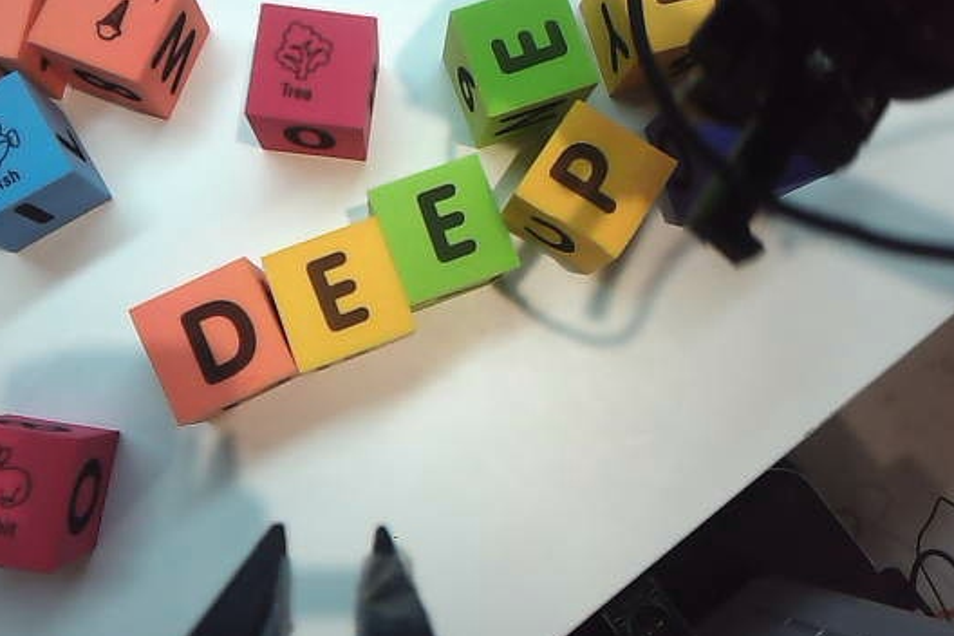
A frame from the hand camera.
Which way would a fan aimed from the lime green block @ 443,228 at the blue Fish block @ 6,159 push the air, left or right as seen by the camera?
left
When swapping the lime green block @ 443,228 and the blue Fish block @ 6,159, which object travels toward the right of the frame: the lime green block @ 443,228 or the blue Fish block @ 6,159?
the blue Fish block
